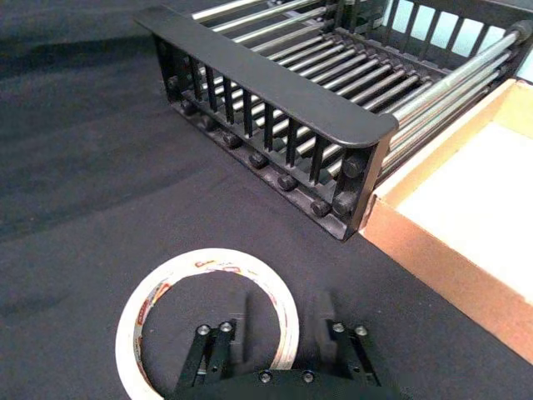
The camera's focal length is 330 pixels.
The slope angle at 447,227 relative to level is 0 degrees.
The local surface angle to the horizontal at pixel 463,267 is 90 degrees.
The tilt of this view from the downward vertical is 42 degrees.
